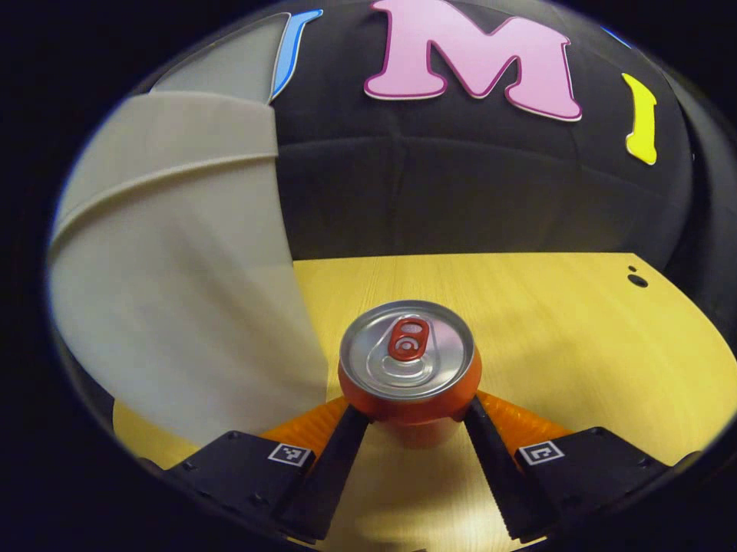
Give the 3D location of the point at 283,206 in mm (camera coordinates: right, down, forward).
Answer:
(-163, -145, 424)

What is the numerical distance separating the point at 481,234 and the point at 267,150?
412mm

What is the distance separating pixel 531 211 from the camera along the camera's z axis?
0.377 metres

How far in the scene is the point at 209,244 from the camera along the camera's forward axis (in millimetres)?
98

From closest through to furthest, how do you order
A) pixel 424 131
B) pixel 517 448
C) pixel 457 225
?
1. pixel 517 448
2. pixel 424 131
3. pixel 457 225

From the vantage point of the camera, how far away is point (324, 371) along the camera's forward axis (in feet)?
0.873

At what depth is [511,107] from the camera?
24.4cm

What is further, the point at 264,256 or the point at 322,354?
the point at 322,354

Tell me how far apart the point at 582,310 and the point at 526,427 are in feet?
1.122

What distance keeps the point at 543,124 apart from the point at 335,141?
0.341 metres

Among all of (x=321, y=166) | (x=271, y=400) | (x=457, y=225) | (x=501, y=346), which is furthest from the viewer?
(x=457, y=225)

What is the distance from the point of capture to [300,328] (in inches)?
8.62

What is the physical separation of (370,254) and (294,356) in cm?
33.7

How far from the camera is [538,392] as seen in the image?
190 millimetres

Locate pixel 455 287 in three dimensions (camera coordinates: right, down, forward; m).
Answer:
(0.141, 0.022, 0.381)

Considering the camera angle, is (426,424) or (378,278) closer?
(426,424)

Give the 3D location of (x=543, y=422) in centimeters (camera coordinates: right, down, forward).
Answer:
(7.2, 7.4, 6.8)

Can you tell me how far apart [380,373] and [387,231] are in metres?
0.391

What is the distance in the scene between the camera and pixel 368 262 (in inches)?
19.16

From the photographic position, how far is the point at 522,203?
368 millimetres

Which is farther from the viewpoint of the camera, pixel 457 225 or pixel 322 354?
pixel 457 225

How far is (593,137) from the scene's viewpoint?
9.02 inches

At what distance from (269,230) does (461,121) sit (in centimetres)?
32.7
